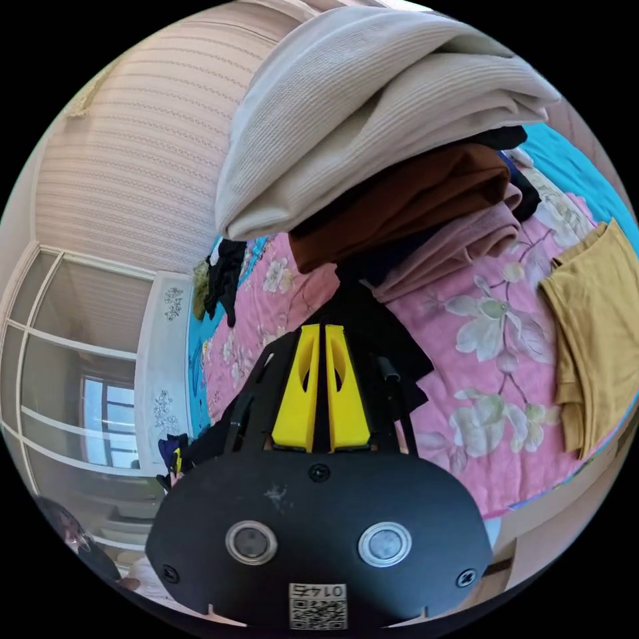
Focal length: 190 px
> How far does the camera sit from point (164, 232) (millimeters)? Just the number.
1287
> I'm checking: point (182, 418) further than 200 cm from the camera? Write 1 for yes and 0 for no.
0
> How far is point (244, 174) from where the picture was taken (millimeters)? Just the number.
88
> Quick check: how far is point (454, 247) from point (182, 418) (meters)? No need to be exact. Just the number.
1.79
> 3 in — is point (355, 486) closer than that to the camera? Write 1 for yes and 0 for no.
1
